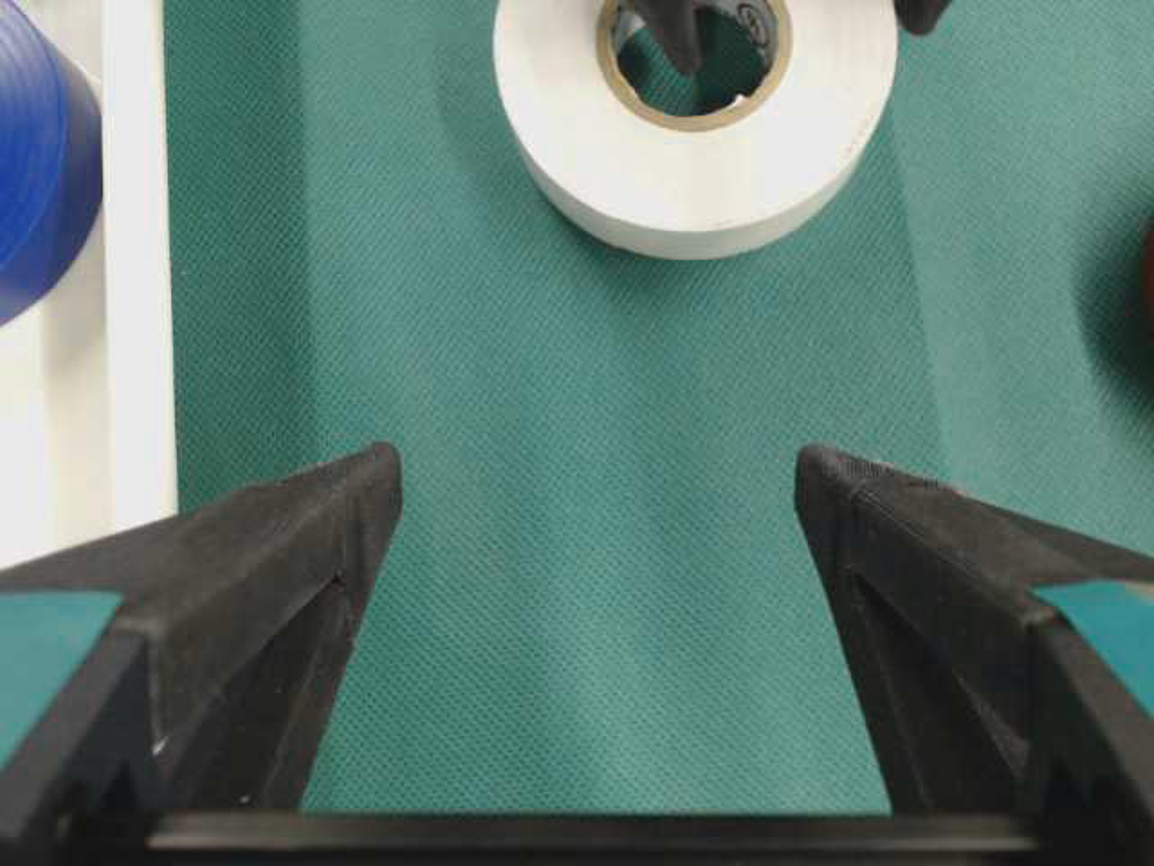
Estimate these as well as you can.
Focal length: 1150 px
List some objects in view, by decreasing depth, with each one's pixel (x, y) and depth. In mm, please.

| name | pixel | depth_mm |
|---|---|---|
| white tray | [87, 414] | 230 |
| blue tape roll | [51, 186] | 218 |

